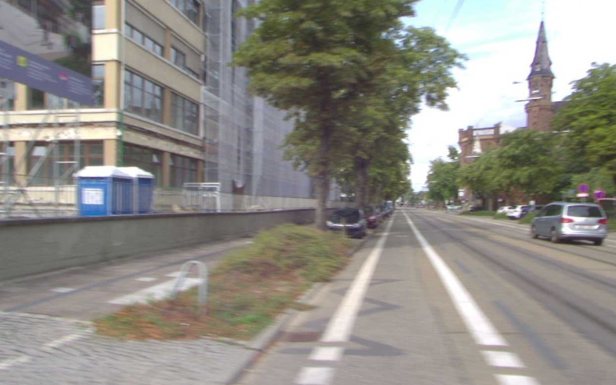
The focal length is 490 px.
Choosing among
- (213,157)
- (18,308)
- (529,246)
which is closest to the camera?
(18,308)

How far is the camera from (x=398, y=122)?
25.9m

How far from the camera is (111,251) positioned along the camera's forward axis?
1074 centimetres

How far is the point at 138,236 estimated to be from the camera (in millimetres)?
11944

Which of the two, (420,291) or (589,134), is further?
(589,134)

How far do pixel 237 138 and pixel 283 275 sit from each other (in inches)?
1320

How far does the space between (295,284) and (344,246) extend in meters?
7.39

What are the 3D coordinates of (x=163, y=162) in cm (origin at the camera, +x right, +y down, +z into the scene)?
(-975, -195, 3244)

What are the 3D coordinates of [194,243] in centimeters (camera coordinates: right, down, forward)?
(-363, 157, 1530)

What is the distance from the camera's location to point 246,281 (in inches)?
347

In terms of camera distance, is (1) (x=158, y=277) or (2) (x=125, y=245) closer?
(1) (x=158, y=277)

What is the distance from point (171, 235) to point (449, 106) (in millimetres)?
16859

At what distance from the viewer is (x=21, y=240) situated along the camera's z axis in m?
8.22

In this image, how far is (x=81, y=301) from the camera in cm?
701

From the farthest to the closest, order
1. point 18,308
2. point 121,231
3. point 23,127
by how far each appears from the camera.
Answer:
point 23,127 → point 121,231 → point 18,308

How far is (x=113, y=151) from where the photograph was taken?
2687 centimetres

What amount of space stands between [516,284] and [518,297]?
1422mm

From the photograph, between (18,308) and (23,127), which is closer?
(18,308)

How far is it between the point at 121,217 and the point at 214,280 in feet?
11.4

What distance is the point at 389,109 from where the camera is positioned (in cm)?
2651

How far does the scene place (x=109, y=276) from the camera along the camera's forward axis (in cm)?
904

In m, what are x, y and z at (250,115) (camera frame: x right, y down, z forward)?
(-5.28, -6.63, 44.08)

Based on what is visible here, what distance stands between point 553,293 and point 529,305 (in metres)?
1.37
